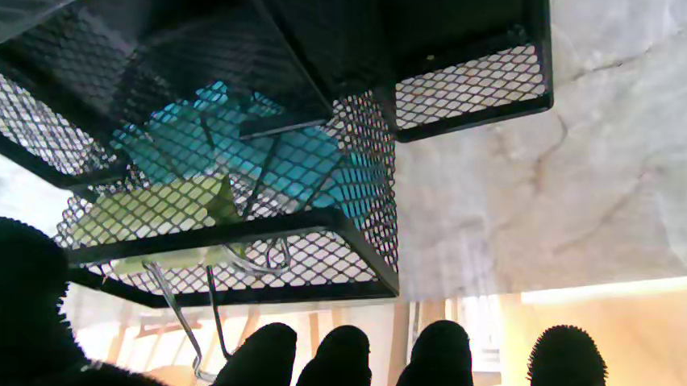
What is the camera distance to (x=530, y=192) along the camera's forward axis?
0.269m

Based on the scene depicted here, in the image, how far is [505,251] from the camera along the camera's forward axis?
0.347m

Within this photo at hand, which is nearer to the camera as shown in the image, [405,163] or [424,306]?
[405,163]

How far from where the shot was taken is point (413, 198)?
0.281 meters

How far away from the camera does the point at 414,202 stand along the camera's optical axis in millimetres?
285

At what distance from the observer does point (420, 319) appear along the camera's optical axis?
0.458 m

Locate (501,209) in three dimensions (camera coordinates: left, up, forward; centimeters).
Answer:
(-10.1, -1.1, 28.8)

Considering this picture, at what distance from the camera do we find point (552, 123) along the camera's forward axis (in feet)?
0.702

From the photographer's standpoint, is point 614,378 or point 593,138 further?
point 614,378

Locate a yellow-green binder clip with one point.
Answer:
[163, 208]

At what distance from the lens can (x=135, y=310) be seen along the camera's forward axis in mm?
565

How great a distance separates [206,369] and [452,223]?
395 mm

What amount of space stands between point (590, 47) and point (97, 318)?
679 millimetres

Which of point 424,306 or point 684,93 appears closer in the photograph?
point 684,93

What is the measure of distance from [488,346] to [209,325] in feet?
1.201

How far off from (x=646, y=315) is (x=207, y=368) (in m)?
0.470

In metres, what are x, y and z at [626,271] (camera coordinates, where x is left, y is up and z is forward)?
(-0.229, -0.064, 0.367)

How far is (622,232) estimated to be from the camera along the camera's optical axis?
1.008 ft
